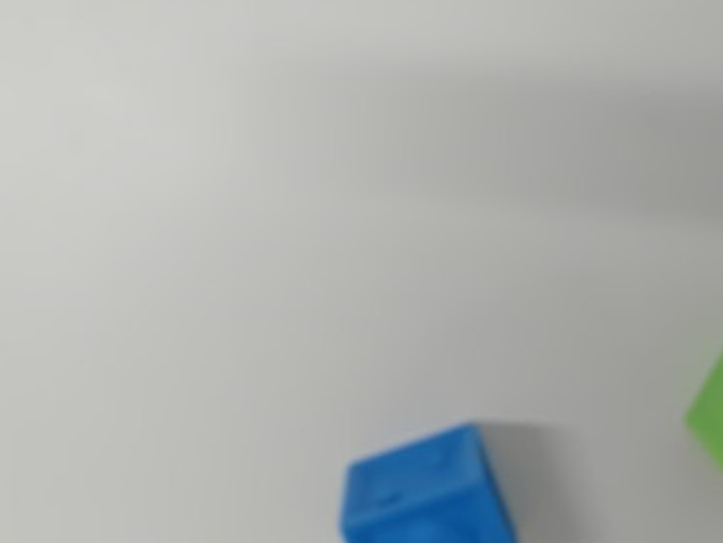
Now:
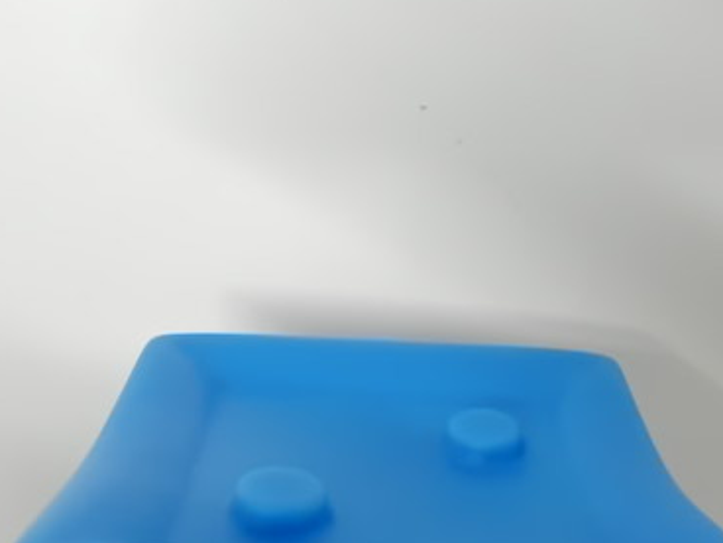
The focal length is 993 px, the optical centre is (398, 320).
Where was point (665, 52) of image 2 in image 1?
[462, 336]
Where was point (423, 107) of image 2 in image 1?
[396, 382]
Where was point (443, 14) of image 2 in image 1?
[389, 354]
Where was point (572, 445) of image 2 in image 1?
[462, 478]
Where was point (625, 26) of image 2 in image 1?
[446, 334]
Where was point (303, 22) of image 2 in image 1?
[349, 374]
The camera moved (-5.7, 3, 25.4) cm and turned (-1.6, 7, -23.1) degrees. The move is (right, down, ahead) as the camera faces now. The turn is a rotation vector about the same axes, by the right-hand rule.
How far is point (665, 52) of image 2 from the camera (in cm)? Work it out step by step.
Same point in image 1: (462, 336)
Lens distortion: small
With the camera's turn undone = (462, 336) rotated by (1.6, -7, 23.1) degrees = (338, 309)
Shift in x = 338 - 665 = -327 px
Pixels from centre = 338 - 398 = -60 px
Depth = (focal length · move right - pixels from centre · move ahead) / shift = (993 · (-5.7) - (-60) · 25.4) / (-327) = (-5660.1 - (-1524)) / (-327) = -4136.1 / (-327) = 12.6 cm
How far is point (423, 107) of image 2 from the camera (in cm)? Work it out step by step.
Same point in image 1: (396, 382)
Lens distortion: small
With the camera's turn undone = (396, 382) rotated by (1.6, -7, 23.1) degrees = (258, 325)
Shift in y = 325 - 107 = 218 px
Pixels from centre = 325 - 320 = 5 px
Depth = (focal length · move down - pixels from centre · move ahead) / shift = (993 · 3 - 5 · 25.4) / 218 = (2979 - 127) / 218 = 2852 / 218 = 13.1 cm
